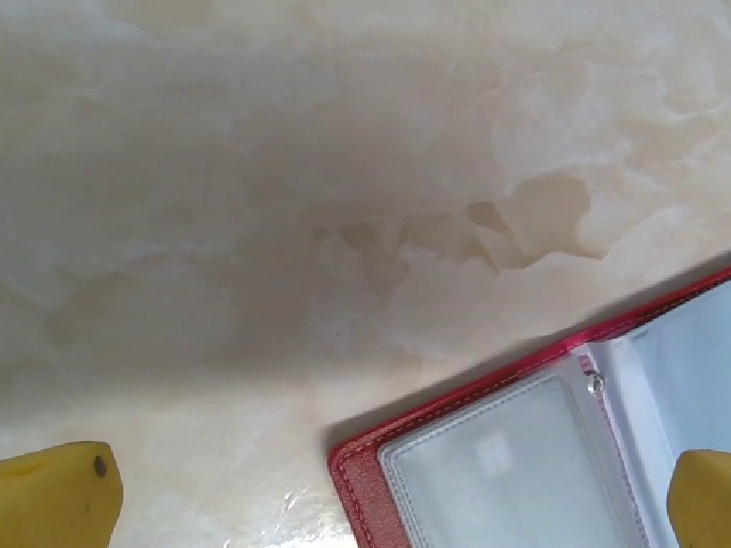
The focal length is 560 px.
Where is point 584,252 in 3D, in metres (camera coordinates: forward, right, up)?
(0.163, 0.066, 0.007)

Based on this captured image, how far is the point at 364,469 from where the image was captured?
149mm

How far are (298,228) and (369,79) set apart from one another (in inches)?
1.75

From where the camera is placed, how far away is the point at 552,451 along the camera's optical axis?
0.498ft

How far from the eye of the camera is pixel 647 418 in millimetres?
159

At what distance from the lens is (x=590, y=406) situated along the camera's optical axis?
15.6 centimetres

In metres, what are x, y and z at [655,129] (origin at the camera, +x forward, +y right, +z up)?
(0.168, 0.090, 0.045)

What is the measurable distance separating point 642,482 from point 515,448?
0.143 feet

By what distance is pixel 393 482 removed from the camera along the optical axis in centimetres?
15.0

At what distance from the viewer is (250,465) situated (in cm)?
14.5

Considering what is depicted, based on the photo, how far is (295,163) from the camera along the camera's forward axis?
14.6 cm

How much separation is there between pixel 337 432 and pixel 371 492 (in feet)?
0.061

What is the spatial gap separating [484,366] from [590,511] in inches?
2.10

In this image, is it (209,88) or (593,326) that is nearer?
(209,88)

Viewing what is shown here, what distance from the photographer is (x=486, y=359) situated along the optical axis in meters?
0.157

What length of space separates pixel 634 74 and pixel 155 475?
6.97 inches

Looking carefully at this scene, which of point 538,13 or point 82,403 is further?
point 538,13

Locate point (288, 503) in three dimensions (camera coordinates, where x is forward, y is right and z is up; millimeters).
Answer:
(147, -20, -60)

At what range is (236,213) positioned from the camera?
5.65 inches

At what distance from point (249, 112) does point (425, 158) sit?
4.8cm

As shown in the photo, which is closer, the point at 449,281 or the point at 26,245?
the point at 26,245
